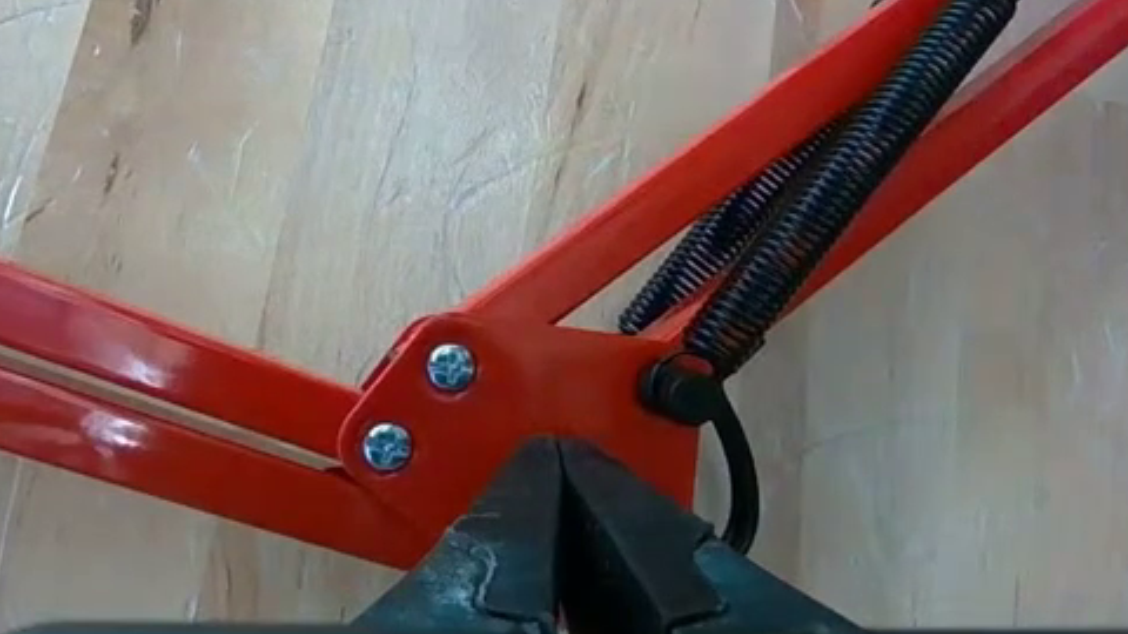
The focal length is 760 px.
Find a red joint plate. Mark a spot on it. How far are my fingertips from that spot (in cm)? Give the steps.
Where the fingertips would meet: pixel (562, 477), depth: about 11.0 cm
Red joint plate: pixel (558, 372), depth: about 10.6 cm
Ahead = object depth - fingertip depth = 10.6 - 11.0 = -0.4 cm
Right of the fingertips: about -0.1 cm
Down from the fingertips: about -1.5 cm
Total distance = sqrt(ahead^2 + right^2 + down^2) = sqrt((-0.4)^2 + (-0.1)^2 + (-1.5)^2) = 1.6 cm
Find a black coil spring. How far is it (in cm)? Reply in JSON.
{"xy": [887, 123], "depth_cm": 10.8}
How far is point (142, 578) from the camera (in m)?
0.126
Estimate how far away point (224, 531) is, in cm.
12.8
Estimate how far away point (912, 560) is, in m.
0.140
